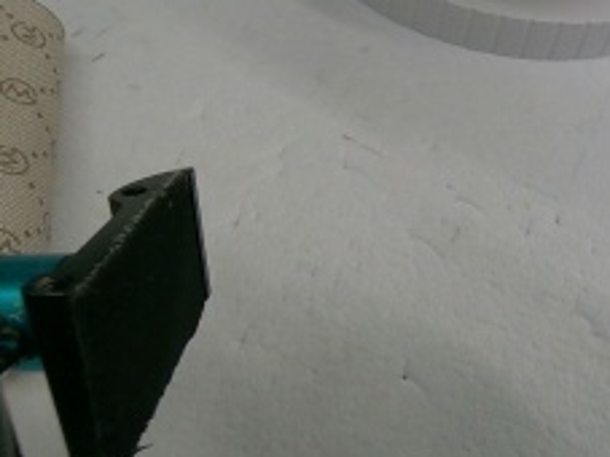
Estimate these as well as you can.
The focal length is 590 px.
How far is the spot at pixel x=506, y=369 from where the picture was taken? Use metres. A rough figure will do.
0.13 metres
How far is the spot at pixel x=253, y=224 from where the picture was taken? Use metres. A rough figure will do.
0.15 metres
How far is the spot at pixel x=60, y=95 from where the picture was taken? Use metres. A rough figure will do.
0.17 metres
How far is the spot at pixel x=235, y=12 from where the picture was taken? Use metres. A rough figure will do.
0.21 metres
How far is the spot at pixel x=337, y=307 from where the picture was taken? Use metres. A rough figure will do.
0.14 metres
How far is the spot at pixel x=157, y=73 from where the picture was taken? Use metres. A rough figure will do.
0.19 metres
